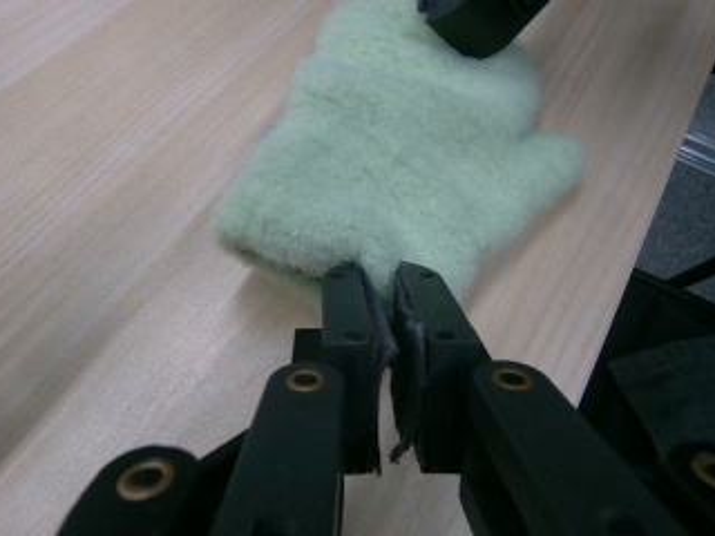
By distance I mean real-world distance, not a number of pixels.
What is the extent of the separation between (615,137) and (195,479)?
0.165m

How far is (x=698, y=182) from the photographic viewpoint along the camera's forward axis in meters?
1.043

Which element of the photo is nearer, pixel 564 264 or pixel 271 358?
pixel 271 358

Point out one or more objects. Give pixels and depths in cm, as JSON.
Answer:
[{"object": "fleece", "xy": [403, 157], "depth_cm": 13.2}]

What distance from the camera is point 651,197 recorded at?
0.503 feet

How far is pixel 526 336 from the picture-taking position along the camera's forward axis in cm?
12.8

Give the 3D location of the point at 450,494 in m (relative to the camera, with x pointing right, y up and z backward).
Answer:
(0.021, -0.051, -0.109)

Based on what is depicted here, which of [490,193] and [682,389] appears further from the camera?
[682,389]

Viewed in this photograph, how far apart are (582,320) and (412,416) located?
0.075 m

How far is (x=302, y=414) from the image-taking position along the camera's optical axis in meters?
0.061

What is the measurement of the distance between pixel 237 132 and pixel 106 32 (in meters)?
0.066

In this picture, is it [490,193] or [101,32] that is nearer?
[490,193]

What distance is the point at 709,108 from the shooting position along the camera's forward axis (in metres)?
1.150

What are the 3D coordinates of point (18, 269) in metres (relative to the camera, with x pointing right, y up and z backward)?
(-0.088, 0.000, -0.122)

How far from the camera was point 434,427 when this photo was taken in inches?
2.95

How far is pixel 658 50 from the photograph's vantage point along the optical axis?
7.29 inches

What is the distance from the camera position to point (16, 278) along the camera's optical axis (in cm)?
12.1

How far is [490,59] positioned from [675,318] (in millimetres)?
181
